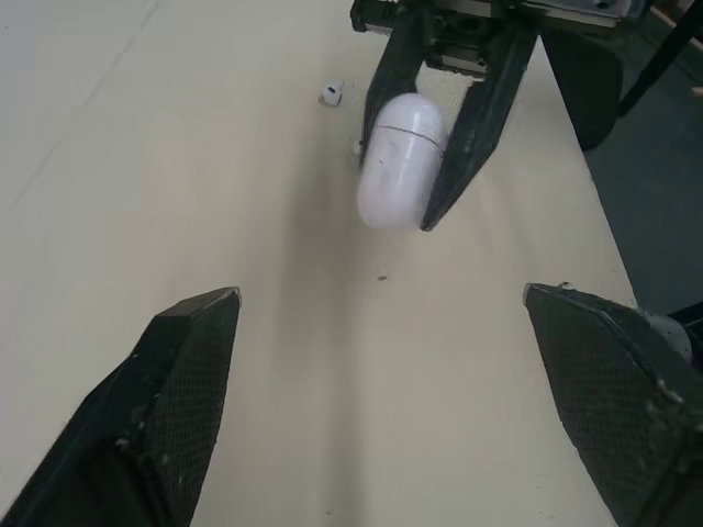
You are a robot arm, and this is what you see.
Between the spot at pixel [427, 109] and the spot at pixel [298, 452], the more distant from the lens is the spot at pixel [298, 452].
From the spot at pixel [567, 418] to the spot at pixel [649, 461] it is 2.1 cm.
The camera depth at the spot at pixel [170, 448] is 6.3 cm.
Looking through the camera, the spot at pixel [265, 260] is about 24.2 cm away.
